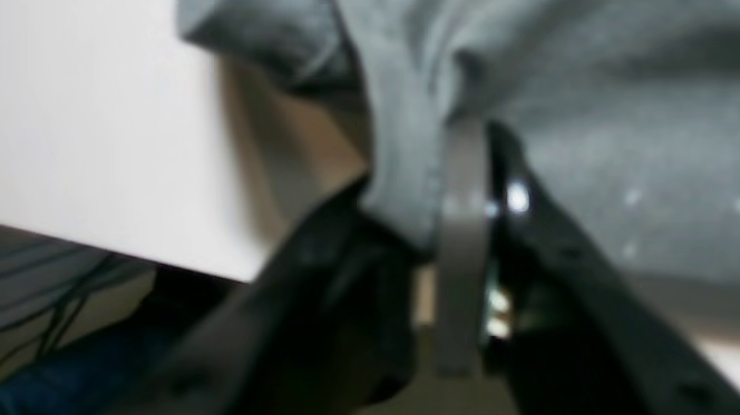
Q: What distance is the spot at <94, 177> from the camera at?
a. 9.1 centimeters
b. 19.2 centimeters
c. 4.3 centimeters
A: b
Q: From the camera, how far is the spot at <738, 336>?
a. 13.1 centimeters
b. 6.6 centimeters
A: a
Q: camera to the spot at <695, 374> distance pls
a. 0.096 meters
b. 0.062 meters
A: b
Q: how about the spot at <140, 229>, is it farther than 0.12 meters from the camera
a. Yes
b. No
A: a
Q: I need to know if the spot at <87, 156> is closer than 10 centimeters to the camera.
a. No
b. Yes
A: a
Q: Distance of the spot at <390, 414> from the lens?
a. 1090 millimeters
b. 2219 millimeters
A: a
